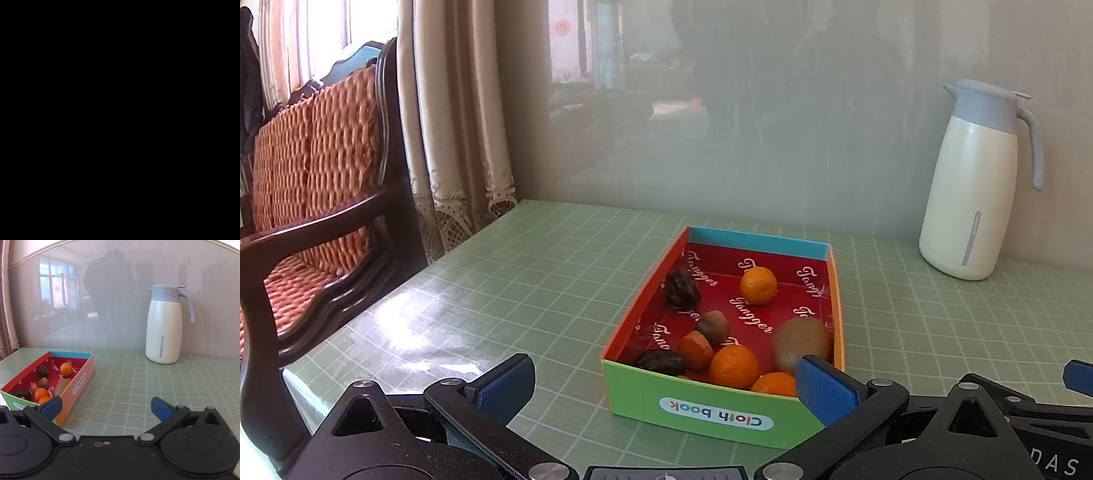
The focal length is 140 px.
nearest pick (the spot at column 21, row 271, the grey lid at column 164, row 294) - the grey lid at column 164, row 294
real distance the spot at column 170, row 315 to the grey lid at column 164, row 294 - 6.7 centimeters
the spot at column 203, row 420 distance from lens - 6.6 centimeters
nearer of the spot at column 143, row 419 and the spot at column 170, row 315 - the spot at column 143, row 419
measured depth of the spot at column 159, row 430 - 6.1 centimeters
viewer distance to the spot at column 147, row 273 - 43.9 centimeters
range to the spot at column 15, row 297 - 55.5 centimeters
